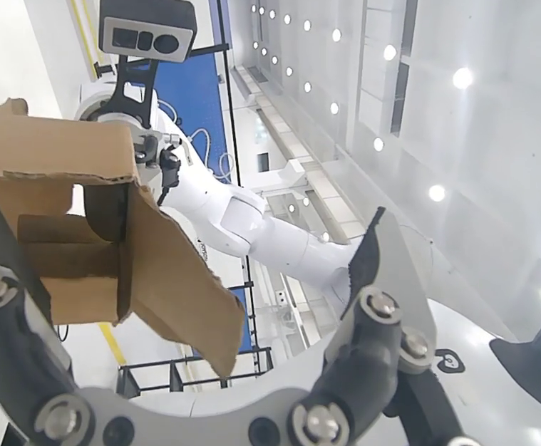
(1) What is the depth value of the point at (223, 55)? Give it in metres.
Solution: 2.816 metres.
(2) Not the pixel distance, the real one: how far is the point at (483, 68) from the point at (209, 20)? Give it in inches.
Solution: 117.8 inches.
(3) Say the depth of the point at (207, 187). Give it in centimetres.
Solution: 48.7 centimetres.
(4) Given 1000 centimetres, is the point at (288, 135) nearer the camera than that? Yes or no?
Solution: Yes.
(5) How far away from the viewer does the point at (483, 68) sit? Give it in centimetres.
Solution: 386.1 centimetres.
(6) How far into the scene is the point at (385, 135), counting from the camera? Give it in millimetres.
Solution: 5393 millimetres.
